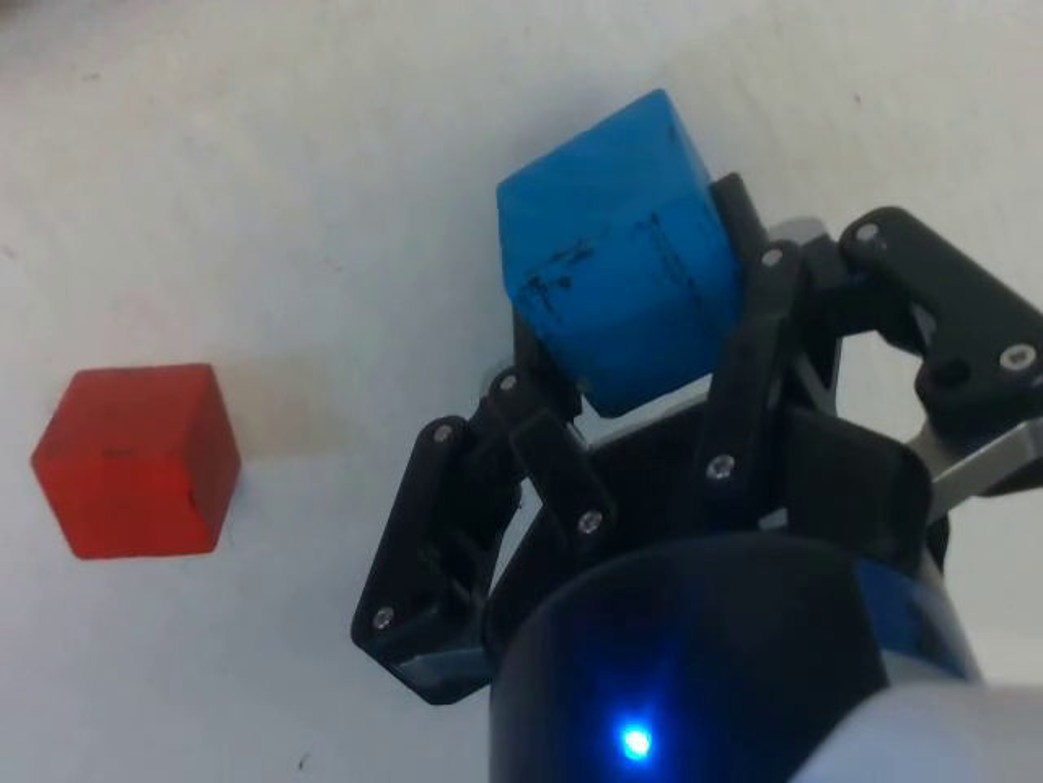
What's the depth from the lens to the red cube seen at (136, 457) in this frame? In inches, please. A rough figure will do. Somewhere near 13in.
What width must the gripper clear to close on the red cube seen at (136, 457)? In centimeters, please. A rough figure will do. Probably around 7cm.
